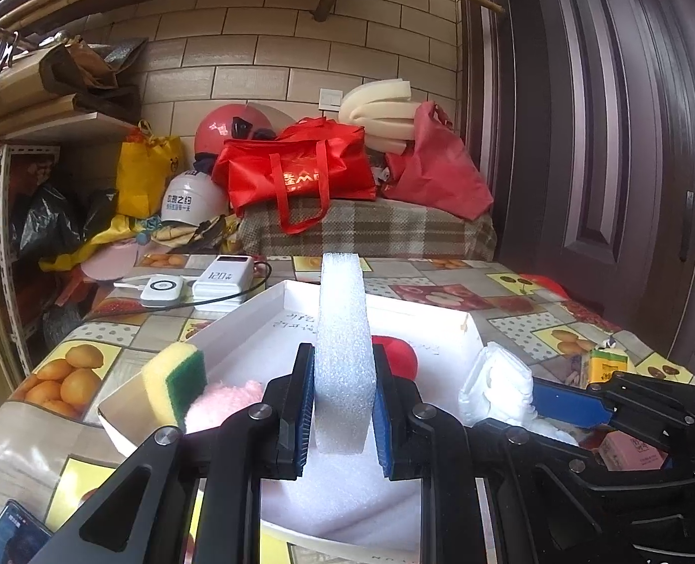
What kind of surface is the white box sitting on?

It is on a table covered with a patterned cloth showing pictures of food.

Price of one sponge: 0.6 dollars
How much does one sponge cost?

One sponge costs 0.6 dollars.

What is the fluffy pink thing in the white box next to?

A yellow and green sponge

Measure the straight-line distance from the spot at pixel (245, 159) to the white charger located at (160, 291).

0.444m

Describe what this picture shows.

A black gripper holds a white foam block over an open white box with a sponge and other soft items, on a table with bags and other belongings piled behind it.

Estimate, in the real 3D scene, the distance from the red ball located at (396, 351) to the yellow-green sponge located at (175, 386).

0.169m

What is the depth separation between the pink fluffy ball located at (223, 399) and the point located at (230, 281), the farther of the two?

0.220m

